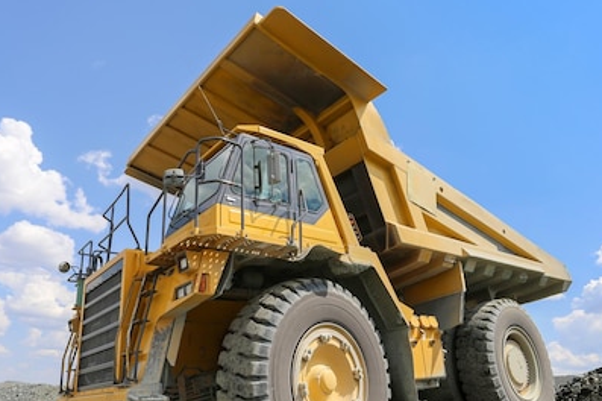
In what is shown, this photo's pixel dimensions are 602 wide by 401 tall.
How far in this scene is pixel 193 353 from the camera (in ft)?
17.5

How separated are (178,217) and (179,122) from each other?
2.11 m

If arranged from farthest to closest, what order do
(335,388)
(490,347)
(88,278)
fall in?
1. (490,347)
2. (88,278)
3. (335,388)

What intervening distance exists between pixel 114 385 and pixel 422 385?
3.16 m

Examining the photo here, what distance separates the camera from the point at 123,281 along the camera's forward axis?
203 inches

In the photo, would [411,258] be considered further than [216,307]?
Yes

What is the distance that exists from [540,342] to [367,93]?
440 cm

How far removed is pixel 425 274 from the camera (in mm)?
7203

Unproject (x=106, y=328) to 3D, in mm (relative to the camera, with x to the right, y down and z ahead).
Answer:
(-1719, 1139, 5250)

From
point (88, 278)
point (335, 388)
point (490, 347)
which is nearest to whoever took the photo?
point (335, 388)

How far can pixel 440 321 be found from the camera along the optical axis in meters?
7.05

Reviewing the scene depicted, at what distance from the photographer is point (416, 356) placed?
6.08m

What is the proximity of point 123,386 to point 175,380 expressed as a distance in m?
0.52

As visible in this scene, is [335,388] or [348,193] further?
[348,193]

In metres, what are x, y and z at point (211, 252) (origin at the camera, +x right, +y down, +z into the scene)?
(-0.69, 0.41, 4.59)

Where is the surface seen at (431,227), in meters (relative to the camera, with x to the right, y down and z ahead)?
(1.62, 0.33, 7.28)

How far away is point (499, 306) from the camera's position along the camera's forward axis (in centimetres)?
776

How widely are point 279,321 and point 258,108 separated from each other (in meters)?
3.39

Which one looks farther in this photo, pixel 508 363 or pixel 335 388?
pixel 508 363

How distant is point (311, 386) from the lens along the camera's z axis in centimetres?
479

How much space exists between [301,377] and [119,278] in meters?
1.88

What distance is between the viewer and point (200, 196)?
5.37m

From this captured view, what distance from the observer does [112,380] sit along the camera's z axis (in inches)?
194
